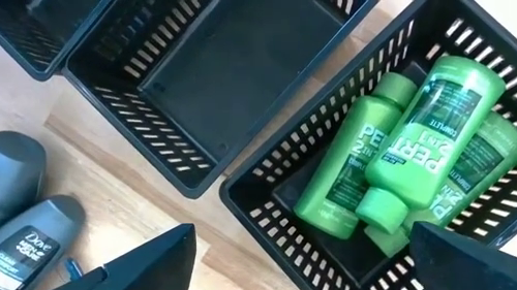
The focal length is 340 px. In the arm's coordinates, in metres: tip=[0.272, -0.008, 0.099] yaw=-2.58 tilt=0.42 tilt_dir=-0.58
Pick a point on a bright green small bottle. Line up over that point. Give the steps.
Bright green small bottle: pixel (498, 148)
Spot straight below the gripper: (325, 223)
Gap right in the picture ≈ 0.090 m
Gap up in the picture ≈ 0.040 m
Picture right, in the arm's axes = (cos(yaw), sin(yaw)) = (cos(-2.58), sin(-2.58)) = (-0.846, -0.533)
Picture up, in the arm's axes = (-sin(yaw), cos(yaw)) = (0.533, -0.846)
Move = gap right × picture right + gap up × picture up = 0.090 × (-0.846, -0.533) + 0.040 × (0.533, -0.846) = (-0.055, -0.082) m
New position = tip + move = (0.272, -0.008) + (-0.055, -0.082) = (0.217, -0.090) m
Length of the move = √((-0.055)² + (-0.082)²) = 0.099 m
Already lined up (within 0.02 m)? 0.099 ≥ 0.02, so no
